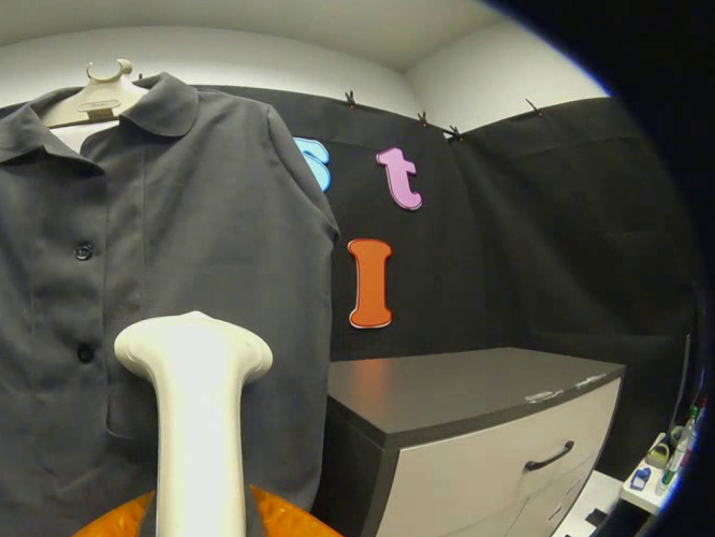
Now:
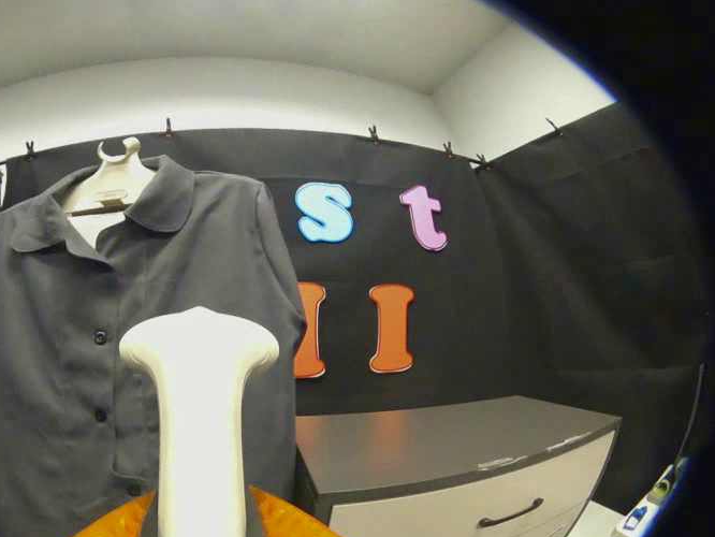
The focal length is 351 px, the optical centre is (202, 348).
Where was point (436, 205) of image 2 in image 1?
[411, 167]
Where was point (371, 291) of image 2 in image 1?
[350, 245]
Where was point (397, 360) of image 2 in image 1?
[377, 315]
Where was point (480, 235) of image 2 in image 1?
[454, 198]
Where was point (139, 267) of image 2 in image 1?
[134, 172]
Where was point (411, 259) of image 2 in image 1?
[388, 216]
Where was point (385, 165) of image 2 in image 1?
[362, 128]
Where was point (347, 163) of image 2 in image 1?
[324, 123]
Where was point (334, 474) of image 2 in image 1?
[387, 413]
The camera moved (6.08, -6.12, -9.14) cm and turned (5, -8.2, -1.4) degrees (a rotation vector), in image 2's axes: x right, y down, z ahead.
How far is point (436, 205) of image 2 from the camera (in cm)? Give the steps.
Same point in image 1: (411, 167)
Lens distortion: too large to triangulate
Depth: about 107.9 cm
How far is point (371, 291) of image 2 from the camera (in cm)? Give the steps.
Same point in image 1: (350, 245)
Lens distortion: too large to triangulate
Depth: about 108.8 cm
